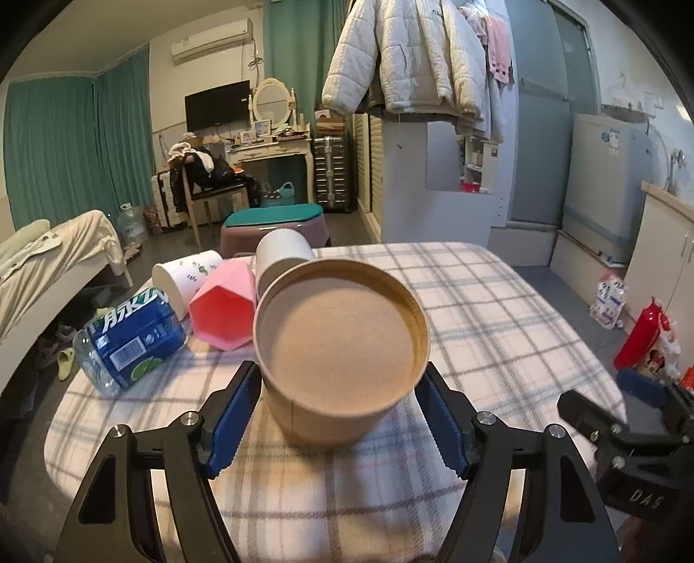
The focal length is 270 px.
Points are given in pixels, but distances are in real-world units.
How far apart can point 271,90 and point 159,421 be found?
2.758 metres

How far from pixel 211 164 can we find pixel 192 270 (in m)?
1.640

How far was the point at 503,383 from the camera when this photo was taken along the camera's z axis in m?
0.183

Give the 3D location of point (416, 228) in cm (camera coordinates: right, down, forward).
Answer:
(38.6, -33.4, 123.4)

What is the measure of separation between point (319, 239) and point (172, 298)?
1.827 ft

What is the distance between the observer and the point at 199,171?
1.441 metres

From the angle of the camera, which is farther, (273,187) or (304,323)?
(273,187)

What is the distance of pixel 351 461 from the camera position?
0.146 metres

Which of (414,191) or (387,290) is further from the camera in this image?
(414,191)

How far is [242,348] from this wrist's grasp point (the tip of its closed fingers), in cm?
14.2

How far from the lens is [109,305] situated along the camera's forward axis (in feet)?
4.025

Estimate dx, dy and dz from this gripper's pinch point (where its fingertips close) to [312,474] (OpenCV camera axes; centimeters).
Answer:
(-1.5, 7.6, 0.9)

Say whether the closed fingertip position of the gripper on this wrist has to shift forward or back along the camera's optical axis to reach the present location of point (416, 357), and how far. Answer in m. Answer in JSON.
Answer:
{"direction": "back", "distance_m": 0.027}

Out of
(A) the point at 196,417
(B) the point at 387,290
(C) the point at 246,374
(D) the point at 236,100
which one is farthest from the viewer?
(D) the point at 236,100

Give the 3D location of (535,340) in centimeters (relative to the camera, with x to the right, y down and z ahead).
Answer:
(20.3, 4.5, 21.7)

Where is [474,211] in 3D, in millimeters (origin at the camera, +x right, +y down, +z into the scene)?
(702, -440, 1190)

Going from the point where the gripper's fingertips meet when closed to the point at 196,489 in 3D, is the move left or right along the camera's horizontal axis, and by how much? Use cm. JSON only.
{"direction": "left", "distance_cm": 3.3}

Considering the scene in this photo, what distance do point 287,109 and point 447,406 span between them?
2.726 metres

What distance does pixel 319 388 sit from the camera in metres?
0.094

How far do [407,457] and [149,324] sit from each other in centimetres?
23.1

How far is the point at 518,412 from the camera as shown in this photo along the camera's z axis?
6.15 inches

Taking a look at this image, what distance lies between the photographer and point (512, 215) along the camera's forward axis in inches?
48.87

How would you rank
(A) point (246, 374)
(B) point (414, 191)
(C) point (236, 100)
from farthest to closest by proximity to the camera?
(C) point (236, 100), (B) point (414, 191), (A) point (246, 374)

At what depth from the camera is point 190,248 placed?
1901 mm

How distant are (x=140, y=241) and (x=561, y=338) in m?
3.052

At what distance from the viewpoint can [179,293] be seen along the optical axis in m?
0.247

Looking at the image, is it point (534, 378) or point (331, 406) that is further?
point (534, 378)
